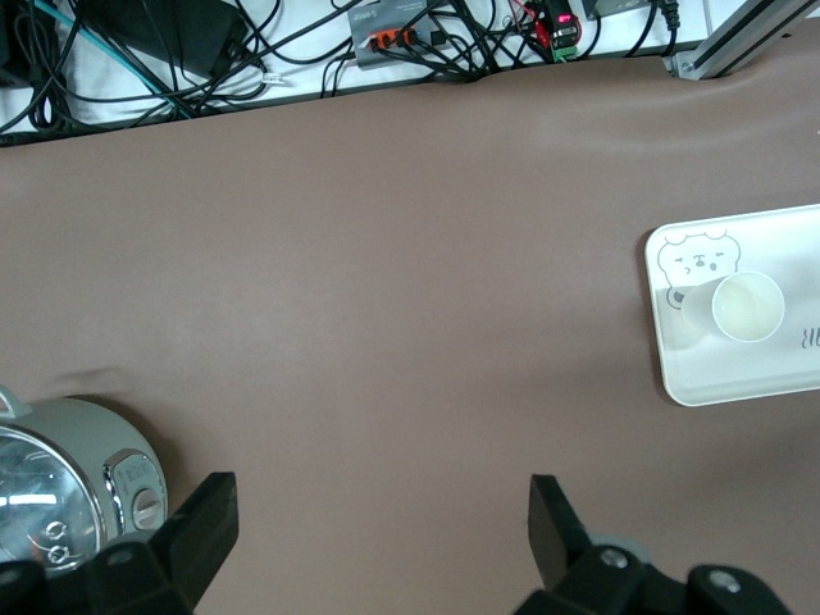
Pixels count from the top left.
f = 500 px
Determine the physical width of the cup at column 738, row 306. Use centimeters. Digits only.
7.1
